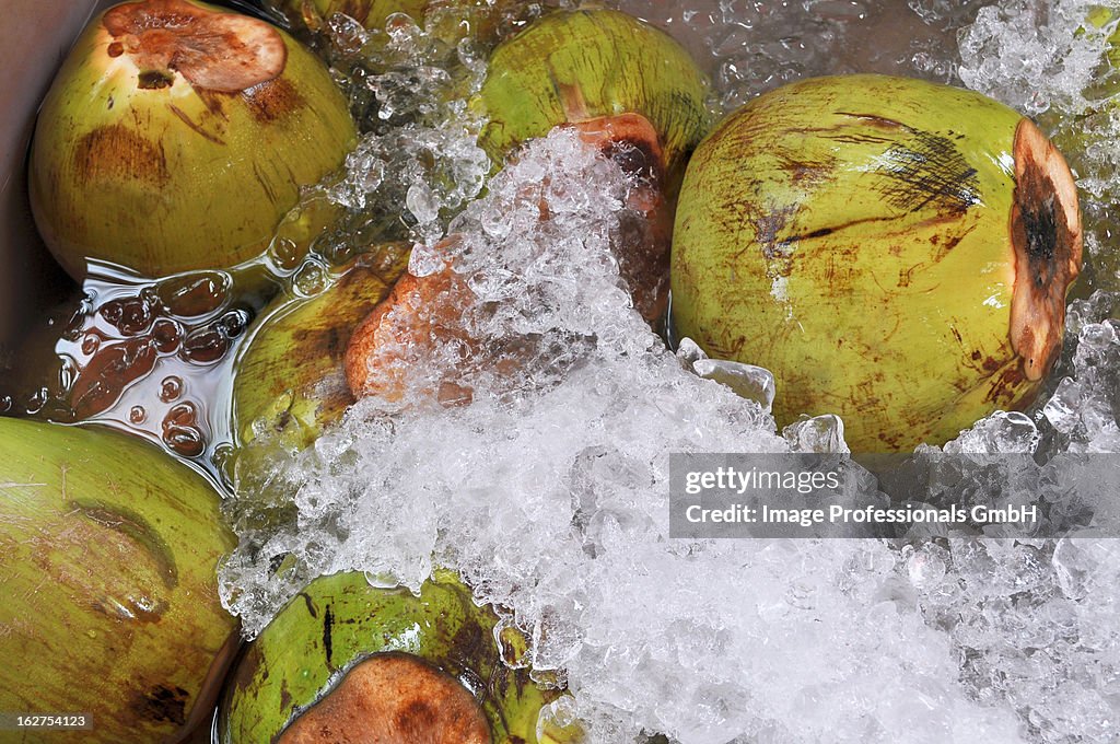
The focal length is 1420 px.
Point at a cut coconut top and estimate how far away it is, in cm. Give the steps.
Location: (1040, 248)
Edges: (1034, 124), (1038, 379)
Span in the image = sqrt((1038 - 1034)**2 + (379 - 124)**2) = 255 px
Actual span ~ 11.3 cm
Depth = focal length * actual span / span in the image = 1420 * 11.3 / 255 = 62.9 cm
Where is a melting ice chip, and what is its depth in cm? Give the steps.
Location: (730, 373)
Edges: (677, 349), (773, 394)
Span in the image = sqrt((773 - 677)**2 + (394 - 349)**2) = 106 px
Actual span ~ 4.8 cm
Depth = focal length * actual span / span in the image = 1420 * 4.8 / 106 = 64.3 cm
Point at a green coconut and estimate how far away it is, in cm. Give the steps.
Location: (881, 253)
Edges: (679, 206), (1065, 293)
Span in the image = sqrt((1065 - 679)**2 + (293 - 206)**2) = 396 px
Actual span ~ 17.3 cm
Depth = focal length * actual span / span in the image = 1420 * 17.3 / 396 = 62.0 cm
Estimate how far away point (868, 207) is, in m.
0.604
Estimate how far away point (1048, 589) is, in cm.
63.1
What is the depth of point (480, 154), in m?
0.717
